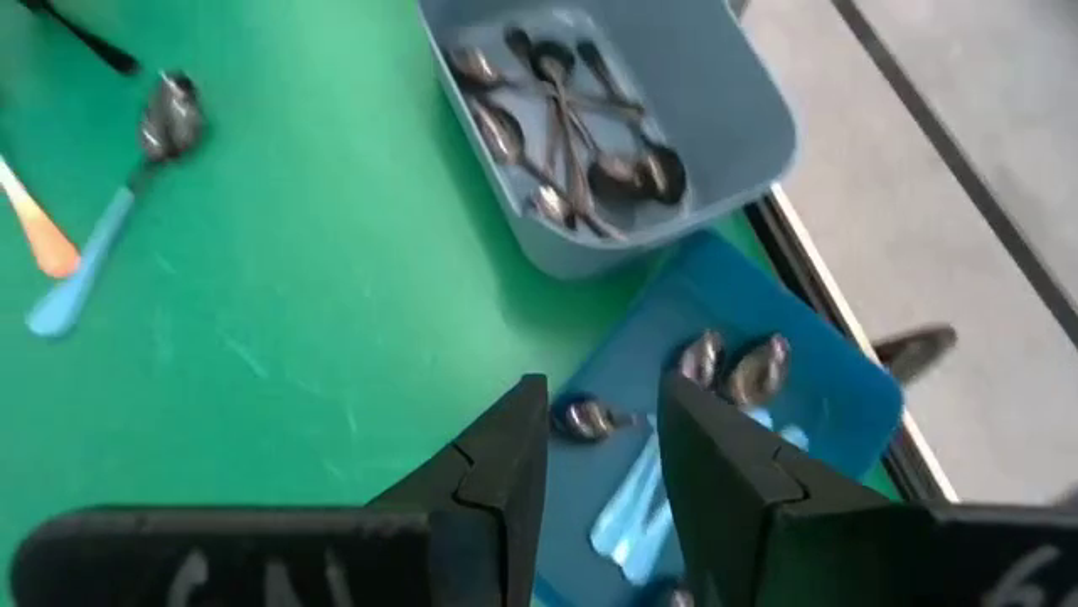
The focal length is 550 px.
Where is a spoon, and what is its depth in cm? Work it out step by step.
Pixel: (170, 128)
Opposite edges: (53, 335), (193, 85)
Span in the image = √((193 - 53)² + (335 - 85)²) = 287 px
True span ≈ 19.4 cm
Distance = focal length · true span / span in the image = 550 · 19.4 / 287 = 37.2 cm
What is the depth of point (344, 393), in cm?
37.5
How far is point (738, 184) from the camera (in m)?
0.389
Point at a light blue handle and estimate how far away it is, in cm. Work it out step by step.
Pixel: (54, 314)
Opposite edges: (39, 335), (131, 209)
Span in the image = √((131 - 39)² + (335 - 209)²) = 156 px
True span ≈ 10.0 cm
Distance = focal length · true span / span in the image = 550 · 10.0 / 156 = 35.3 cm
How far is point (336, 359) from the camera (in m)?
0.381
